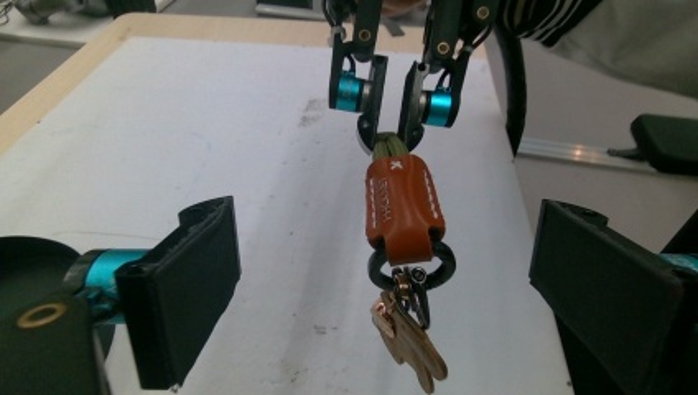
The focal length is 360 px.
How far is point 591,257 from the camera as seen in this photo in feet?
0.249

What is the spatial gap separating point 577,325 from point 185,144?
36.8 cm

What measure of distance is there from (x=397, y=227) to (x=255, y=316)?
0.185 meters

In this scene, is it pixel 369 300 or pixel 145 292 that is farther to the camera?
pixel 369 300

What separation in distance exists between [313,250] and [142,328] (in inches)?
8.82

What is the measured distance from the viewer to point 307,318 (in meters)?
0.252

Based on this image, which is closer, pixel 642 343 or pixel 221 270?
pixel 642 343

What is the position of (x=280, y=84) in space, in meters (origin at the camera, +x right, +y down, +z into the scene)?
(-0.082, -0.135, 0.428)

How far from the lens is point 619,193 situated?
3.490ft

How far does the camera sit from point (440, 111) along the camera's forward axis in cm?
15.4

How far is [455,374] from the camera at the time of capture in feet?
0.751

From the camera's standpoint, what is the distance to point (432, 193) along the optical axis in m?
0.116

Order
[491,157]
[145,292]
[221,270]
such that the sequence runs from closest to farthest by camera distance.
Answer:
[145,292] < [221,270] < [491,157]

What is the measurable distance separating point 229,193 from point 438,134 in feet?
0.713

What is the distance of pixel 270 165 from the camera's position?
34.5 centimetres

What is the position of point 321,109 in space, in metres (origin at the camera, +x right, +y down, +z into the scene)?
(-0.031, -0.098, 0.399)

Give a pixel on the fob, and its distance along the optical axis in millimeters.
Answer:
[404, 201], 111 millimeters

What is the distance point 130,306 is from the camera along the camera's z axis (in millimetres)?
62

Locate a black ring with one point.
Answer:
(412,267)
